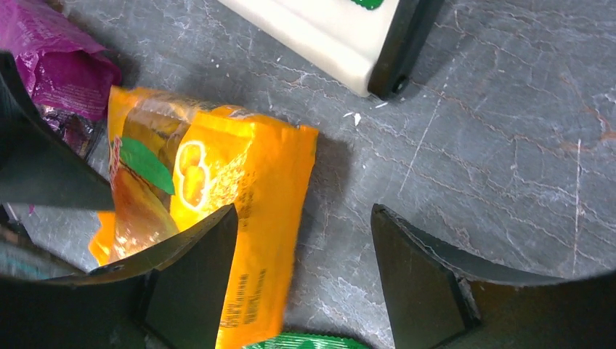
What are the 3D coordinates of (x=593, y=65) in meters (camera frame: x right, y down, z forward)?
(0.143, -0.055, 0.156)

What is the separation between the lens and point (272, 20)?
8.05 inches

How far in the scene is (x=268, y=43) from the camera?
23.2cm

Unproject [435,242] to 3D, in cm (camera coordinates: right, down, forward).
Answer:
(3.9, 2.0, 9.5)

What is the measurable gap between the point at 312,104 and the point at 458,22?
99mm

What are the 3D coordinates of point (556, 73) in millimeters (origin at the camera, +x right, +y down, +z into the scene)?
(130, -53, 162)

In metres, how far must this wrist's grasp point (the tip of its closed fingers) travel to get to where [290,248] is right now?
0.05

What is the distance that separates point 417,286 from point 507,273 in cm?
2.4

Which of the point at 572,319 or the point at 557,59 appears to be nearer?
the point at 572,319

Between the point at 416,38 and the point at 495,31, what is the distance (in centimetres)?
5.6

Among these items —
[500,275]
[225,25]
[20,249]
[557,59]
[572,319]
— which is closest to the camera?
[572,319]

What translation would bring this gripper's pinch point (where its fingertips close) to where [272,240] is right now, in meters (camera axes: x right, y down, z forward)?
(-0.017, 0.019, 0.022)

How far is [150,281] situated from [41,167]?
200mm

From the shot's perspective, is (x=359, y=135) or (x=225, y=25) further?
(x=225, y=25)

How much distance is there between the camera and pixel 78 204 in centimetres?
22.3

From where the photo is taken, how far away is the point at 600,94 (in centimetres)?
15.5

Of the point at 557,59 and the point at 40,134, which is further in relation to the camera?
the point at 40,134

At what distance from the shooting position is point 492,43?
0.17 meters

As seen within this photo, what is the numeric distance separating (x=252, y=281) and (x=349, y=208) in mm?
76

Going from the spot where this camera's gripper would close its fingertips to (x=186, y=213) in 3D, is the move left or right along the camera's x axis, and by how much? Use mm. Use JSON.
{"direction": "left", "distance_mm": 61}

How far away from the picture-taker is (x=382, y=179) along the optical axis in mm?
196

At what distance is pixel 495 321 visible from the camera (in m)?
0.05

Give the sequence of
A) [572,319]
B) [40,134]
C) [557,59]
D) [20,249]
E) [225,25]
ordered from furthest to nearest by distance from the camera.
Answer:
[225,25] > [40,134] > [557,59] > [20,249] > [572,319]

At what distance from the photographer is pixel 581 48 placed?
158 millimetres

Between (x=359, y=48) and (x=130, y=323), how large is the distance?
16.5cm

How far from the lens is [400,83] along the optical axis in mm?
175

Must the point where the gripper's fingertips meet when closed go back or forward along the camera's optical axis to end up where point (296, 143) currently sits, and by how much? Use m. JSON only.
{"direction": "forward", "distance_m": 0.020}
